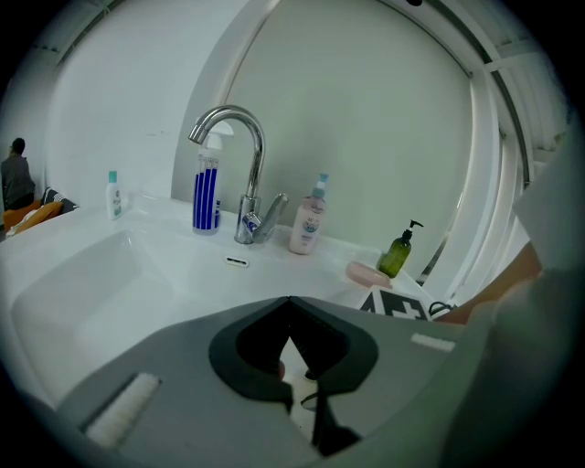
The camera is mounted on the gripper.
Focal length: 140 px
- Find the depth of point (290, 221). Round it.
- 20 inches.
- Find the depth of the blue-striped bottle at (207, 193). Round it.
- 10 inches.
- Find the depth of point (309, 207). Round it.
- 11 inches.
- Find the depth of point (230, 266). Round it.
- 11 inches.
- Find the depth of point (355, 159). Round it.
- 18 inches.
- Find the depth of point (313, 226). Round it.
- 12 inches.
